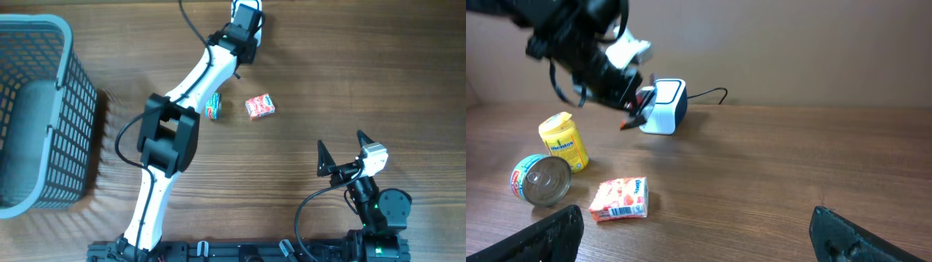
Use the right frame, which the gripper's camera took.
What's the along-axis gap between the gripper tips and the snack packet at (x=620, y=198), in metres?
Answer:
Around 0.175m to go.
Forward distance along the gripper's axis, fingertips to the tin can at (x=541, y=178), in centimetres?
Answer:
Roughly 20.4cm.
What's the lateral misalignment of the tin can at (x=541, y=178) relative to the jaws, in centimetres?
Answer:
Best guess: 22.5cm left.
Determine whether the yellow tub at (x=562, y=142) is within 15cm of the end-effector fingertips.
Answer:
nope
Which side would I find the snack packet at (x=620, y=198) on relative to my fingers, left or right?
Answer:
Left, as far as I can tell.
